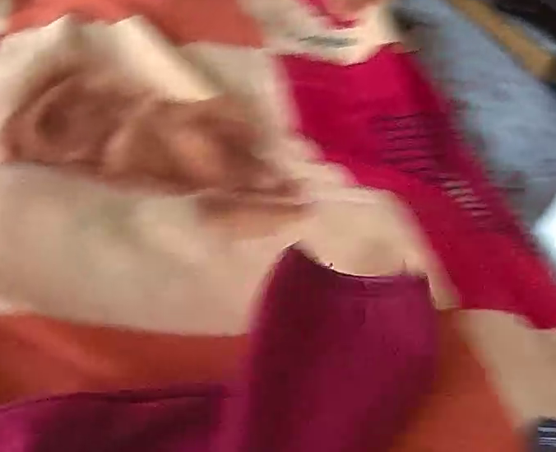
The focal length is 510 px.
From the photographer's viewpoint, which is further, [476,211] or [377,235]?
[476,211]

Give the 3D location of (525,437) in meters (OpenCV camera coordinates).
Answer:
(0.107, 0.092, 0.189)

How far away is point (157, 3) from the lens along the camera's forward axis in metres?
0.42

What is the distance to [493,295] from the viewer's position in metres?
0.26

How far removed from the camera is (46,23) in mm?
377

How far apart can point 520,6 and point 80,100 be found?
81.5cm

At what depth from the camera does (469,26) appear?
0.71 metres

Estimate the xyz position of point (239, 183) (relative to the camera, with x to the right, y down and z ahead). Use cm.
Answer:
(-2.4, -2.7, 31.8)

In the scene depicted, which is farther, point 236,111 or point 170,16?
point 170,16

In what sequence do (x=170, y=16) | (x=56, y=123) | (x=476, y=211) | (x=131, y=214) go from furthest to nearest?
(x=170, y=16), (x=476, y=211), (x=56, y=123), (x=131, y=214)

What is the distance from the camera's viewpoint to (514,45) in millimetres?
908

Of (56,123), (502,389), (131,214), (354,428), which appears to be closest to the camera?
(354,428)

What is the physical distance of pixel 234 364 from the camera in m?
0.21

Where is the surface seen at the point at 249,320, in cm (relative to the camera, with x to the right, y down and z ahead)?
(-1.3, 4.1, 22.3)

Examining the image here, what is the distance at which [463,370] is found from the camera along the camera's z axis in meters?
0.22

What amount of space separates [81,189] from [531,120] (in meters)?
0.50

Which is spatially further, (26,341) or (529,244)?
(529,244)

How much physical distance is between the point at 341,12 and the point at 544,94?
30.6 centimetres

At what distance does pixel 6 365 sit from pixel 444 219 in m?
0.25

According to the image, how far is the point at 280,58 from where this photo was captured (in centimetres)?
41.7

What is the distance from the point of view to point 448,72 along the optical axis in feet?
1.82

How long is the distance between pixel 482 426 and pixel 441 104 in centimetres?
30.7

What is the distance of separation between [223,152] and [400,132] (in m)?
0.14
